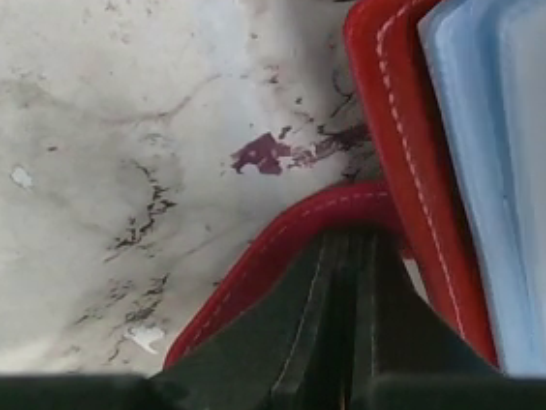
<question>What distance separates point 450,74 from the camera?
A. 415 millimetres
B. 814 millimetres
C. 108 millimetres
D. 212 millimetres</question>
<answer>C</answer>
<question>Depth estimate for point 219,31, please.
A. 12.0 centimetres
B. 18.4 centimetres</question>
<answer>A</answer>
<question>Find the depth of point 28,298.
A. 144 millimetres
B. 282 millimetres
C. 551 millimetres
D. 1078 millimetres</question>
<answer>A</answer>
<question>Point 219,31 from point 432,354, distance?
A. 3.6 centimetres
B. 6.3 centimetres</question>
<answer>B</answer>
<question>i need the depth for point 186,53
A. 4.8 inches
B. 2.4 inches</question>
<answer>A</answer>
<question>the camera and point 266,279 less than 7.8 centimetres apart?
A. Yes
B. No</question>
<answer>B</answer>
